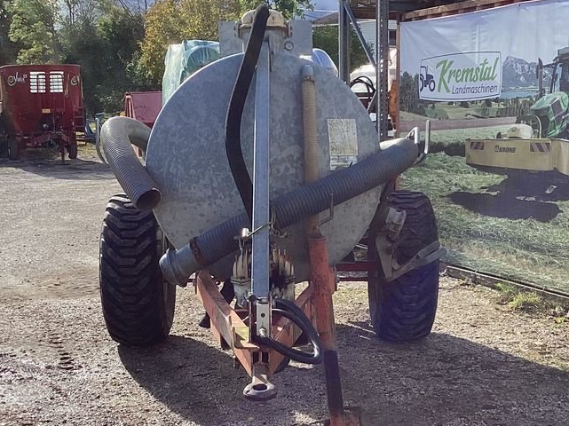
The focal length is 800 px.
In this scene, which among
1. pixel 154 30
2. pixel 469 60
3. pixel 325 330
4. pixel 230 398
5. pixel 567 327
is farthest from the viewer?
pixel 154 30

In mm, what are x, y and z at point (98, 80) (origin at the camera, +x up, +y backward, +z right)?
(6105, -37606, -8587)

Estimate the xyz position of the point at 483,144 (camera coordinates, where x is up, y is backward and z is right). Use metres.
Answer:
(0.63, -7.30, 1.83)

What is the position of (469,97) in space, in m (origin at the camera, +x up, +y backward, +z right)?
(1.08, -7.44, 1.73)

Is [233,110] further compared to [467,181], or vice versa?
[467,181]

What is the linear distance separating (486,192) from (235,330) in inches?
172

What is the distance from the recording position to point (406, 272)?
5270 mm

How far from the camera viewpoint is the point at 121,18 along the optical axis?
1497 inches

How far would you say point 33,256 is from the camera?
8.85 metres

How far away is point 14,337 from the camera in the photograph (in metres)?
5.86

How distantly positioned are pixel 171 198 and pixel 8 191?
39.2 ft

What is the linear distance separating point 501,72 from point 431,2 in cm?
200

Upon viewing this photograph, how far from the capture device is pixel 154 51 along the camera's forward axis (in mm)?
29856

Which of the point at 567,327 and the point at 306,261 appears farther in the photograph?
the point at 567,327

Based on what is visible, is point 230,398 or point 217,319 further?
point 230,398

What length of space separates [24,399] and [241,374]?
1.30m

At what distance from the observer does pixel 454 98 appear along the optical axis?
763 cm

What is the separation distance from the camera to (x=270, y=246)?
137 inches

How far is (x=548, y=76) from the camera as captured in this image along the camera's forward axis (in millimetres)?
6570

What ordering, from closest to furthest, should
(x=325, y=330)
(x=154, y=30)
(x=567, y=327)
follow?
1. (x=325, y=330)
2. (x=567, y=327)
3. (x=154, y=30)

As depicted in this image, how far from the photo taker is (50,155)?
21803 mm

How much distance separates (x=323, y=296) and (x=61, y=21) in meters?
41.8

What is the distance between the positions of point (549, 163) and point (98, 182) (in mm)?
11721
